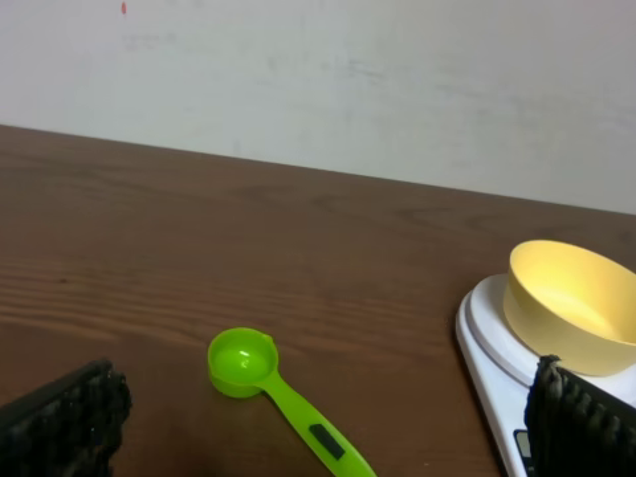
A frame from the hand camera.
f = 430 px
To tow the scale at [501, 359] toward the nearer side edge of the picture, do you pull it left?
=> No
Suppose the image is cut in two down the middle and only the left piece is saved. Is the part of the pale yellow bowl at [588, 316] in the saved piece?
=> No
